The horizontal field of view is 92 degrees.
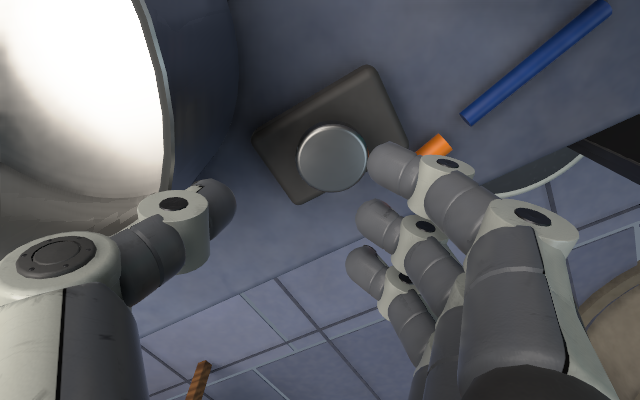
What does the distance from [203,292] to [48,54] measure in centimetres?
27.9

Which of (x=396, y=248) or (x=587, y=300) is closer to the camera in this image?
(x=396, y=248)

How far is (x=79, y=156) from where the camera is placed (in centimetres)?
29.4

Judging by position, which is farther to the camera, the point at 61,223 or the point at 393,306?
the point at 61,223

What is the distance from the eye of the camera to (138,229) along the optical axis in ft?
0.348

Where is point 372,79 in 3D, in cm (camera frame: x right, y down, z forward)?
(4.0, -9.2, 23.9)

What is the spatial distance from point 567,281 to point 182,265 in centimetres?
12.0

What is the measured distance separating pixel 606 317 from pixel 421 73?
200.3 cm

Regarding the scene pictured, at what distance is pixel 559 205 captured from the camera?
50.43 inches

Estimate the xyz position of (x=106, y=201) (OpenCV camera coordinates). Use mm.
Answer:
(-212, 1, 309)

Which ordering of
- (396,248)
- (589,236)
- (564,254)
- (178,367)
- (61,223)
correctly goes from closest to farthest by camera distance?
(564,254) < (396,248) < (61,223) < (589,236) < (178,367)

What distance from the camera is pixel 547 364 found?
47 millimetres

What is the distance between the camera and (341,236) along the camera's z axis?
34.7cm

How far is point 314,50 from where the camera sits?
0.839 ft

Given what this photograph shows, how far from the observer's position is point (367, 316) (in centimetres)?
159.5

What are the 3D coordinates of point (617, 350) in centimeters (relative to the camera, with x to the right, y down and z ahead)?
(142.6, 72.1, 149.6)

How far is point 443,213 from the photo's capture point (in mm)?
110

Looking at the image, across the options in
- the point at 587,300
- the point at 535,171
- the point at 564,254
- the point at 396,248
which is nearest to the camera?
the point at 564,254

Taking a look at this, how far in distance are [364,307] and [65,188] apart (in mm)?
1448

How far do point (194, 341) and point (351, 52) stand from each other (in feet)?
5.957

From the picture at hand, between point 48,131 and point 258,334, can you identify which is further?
point 258,334

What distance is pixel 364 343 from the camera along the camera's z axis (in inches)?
66.88

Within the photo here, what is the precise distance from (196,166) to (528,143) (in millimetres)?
295
